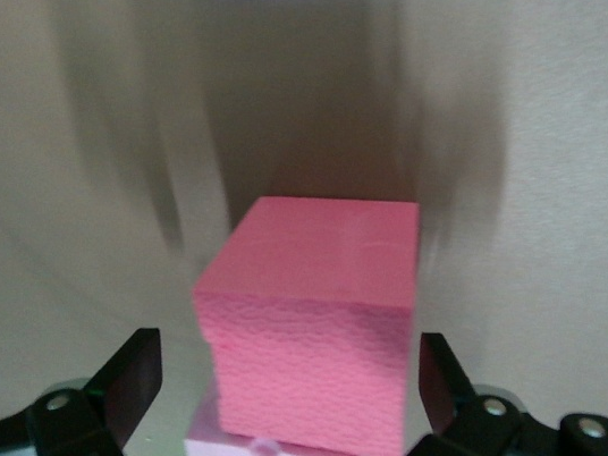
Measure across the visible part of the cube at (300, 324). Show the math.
True size ~ 5.9 cm
Endpoints: (197, 319), (411, 330)
Size in pixels = sqrt((411 - 197)**2 + (330 - 319)**2) = 214 px
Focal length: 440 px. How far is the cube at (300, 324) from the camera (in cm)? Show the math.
Depth = focal length * true size / size in pixels = 440 * 5.9 / 214 = 12.1 cm
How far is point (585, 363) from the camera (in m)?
0.166
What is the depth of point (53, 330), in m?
0.247
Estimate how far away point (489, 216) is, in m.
0.151
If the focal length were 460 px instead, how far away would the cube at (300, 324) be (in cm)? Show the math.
Depth = focal length * true size / size in pixels = 460 * 5.9 / 214 = 12.7 cm
